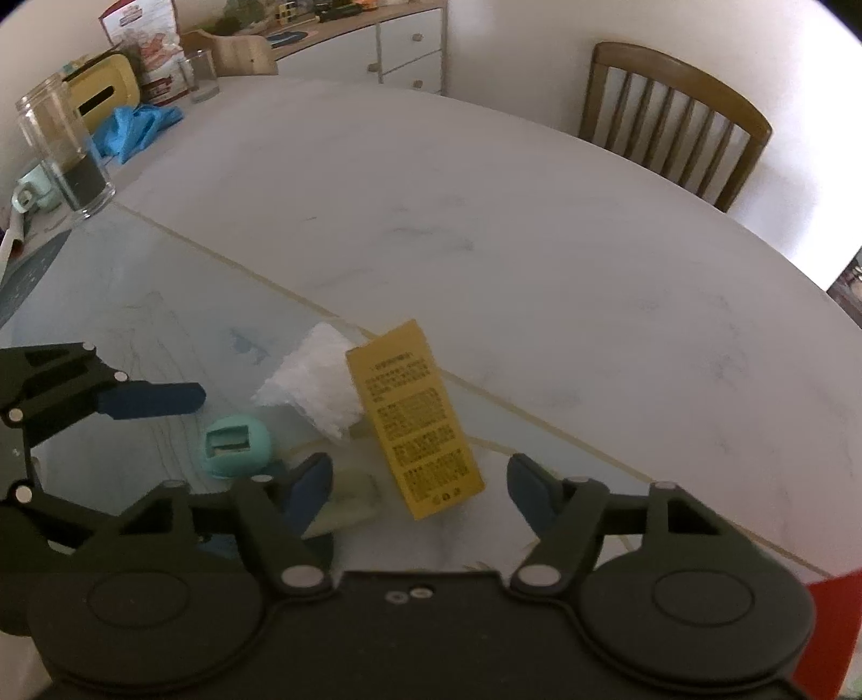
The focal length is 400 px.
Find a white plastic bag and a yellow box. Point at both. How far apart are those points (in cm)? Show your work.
White plastic bag: pixel (318, 380), depth ≈ 18.0 cm
Yellow box: pixel (415, 426), depth ≈ 14.5 cm
Difference in the image plane ≈ 4.8 cm
Depth difference = 18.0 - 14.5 = 3.5 cm
Total distance = √(difference in the image plane² + depth difference²) = √(4.8² + 3.5²) = 5.9 cm
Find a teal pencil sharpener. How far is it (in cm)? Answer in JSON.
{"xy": [235, 446], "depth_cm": 16.8}
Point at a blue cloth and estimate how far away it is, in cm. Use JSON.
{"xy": [135, 130], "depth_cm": 35.3}
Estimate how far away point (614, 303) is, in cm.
23.2
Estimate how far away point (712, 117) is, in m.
0.601
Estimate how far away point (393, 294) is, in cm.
23.4
